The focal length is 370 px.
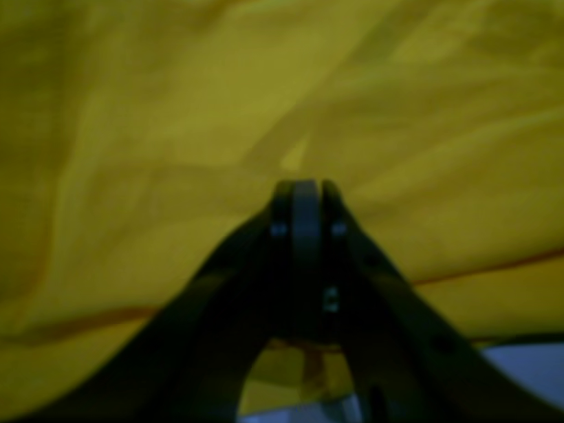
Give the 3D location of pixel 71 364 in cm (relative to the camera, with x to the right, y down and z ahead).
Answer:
(-7.6, 5.5, 13.7)

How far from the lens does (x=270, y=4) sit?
0.161 meters

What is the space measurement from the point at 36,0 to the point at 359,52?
13.0 centimetres

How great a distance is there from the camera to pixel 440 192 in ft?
0.456

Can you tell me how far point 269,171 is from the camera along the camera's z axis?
15.6cm

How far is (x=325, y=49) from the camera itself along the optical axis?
159 millimetres

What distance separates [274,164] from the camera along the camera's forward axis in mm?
156

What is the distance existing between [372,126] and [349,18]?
4.8 centimetres

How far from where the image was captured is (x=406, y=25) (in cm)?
15.6

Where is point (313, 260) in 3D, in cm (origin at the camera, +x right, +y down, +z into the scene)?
(0.8, 1.2, 9.4)

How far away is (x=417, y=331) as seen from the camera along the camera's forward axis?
2.49 inches

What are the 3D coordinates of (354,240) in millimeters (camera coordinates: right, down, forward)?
(18, 7, 91)

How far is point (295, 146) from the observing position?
6.14 inches

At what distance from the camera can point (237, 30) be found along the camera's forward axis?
0.532 feet
